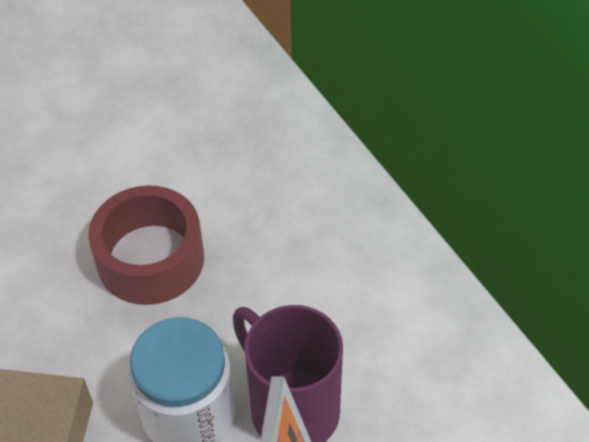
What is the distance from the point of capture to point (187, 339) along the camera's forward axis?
81.9cm

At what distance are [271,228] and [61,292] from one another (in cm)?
20.3

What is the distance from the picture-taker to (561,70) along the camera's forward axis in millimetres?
1098

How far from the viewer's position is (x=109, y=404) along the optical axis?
895 millimetres

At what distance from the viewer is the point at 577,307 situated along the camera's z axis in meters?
1.283

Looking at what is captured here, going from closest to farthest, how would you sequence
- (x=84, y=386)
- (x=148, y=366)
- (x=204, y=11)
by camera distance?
1. (x=148, y=366)
2. (x=84, y=386)
3. (x=204, y=11)

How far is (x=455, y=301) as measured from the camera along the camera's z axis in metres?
0.950

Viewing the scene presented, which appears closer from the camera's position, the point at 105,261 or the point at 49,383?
the point at 49,383

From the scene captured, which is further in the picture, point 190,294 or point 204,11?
point 204,11

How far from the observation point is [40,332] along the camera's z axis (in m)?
0.937

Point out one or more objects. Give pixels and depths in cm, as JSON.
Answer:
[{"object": "mug", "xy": [295, 357], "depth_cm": 88.6}, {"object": "jar", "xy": [182, 382], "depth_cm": 79.7}]

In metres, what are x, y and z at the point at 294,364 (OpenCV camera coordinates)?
(0.000, 0.121, 0.895)

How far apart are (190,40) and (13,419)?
486 mm

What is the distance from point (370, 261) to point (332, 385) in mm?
201

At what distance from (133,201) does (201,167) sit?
101 millimetres

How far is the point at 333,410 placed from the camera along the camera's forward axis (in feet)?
2.756

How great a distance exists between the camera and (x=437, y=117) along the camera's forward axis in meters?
1.388

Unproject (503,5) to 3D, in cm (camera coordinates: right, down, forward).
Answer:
(22.6, -23.3, 113.9)
